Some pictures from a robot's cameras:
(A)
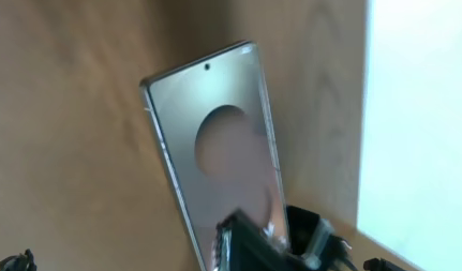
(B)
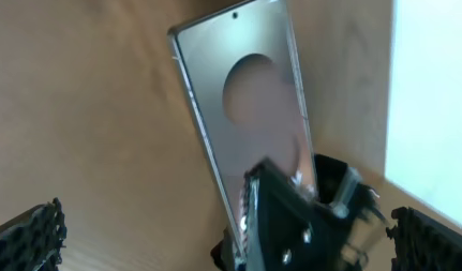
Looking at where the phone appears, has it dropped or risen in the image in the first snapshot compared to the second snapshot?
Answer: dropped
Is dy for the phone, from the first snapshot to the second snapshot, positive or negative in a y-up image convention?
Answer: positive
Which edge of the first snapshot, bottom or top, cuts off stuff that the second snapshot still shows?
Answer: bottom
